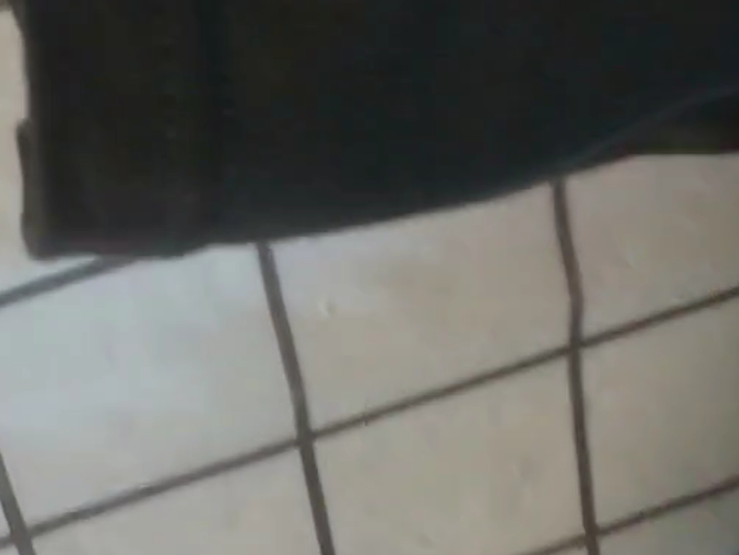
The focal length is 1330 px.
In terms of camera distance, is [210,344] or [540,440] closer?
[210,344]

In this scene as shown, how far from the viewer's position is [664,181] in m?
0.22

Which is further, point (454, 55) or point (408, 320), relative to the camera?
point (408, 320)

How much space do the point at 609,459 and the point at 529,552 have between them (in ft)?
0.07

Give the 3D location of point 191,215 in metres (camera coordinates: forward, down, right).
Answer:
(0.165, -0.008, -0.022)

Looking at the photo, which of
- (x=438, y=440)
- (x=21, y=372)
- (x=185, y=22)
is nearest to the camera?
(x=185, y=22)

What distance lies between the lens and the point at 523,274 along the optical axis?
0.22 m

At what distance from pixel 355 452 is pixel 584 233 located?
0.166 ft

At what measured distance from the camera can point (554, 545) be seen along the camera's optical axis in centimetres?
24.4

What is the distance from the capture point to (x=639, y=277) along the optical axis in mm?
227

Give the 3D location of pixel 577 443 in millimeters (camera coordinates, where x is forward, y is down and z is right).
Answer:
(236, 29, 36)

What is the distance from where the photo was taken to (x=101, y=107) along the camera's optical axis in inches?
6.18

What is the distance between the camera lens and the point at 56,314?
191mm

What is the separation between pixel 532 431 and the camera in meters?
0.23

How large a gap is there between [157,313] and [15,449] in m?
0.03

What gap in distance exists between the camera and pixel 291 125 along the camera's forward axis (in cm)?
16.5

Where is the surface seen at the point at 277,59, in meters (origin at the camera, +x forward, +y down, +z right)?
(0.162, -0.026, -0.011)

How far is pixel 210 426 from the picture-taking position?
20.8cm

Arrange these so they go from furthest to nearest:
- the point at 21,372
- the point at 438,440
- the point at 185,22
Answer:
the point at 438,440
the point at 21,372
the point at 185,22

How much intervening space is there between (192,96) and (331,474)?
8.3 cm

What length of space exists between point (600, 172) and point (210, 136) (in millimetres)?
77
